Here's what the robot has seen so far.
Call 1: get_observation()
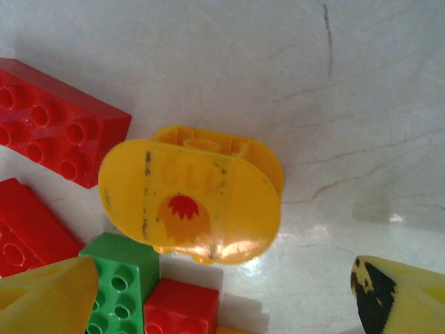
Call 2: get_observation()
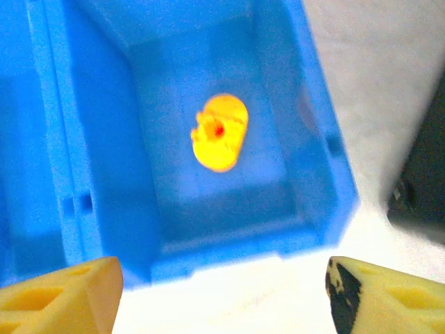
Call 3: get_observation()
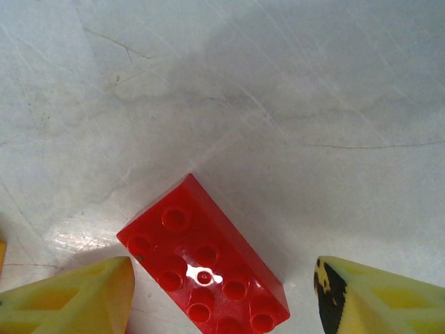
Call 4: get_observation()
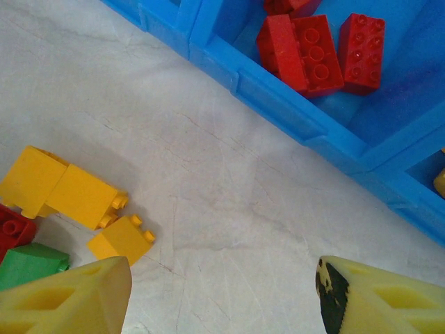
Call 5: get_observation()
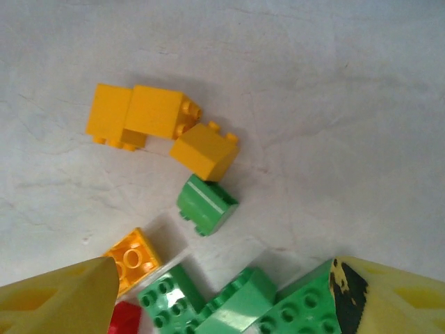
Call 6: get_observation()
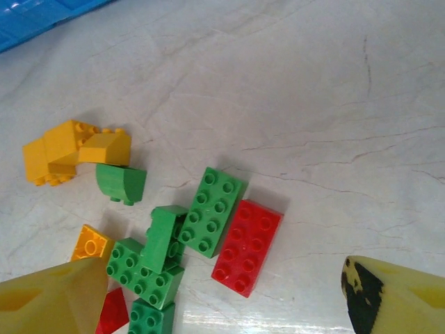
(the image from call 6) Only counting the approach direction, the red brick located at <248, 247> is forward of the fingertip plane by 0.083 metres.
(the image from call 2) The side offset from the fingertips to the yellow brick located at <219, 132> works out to 0.002 metres left.
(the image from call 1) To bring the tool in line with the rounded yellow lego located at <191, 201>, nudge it left.
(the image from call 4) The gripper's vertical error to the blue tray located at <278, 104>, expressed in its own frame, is 0.028 metres up.
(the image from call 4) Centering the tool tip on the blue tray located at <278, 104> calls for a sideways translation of 0.039 metres right.
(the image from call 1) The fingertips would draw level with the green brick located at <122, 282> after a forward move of 0.021 metres.
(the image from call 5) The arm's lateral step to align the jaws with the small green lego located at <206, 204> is 0.010 metres left.
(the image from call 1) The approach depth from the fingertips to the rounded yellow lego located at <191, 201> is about 0.007 metres.
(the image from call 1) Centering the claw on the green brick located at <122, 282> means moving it 0.046 metres left and 0.030 metres down.
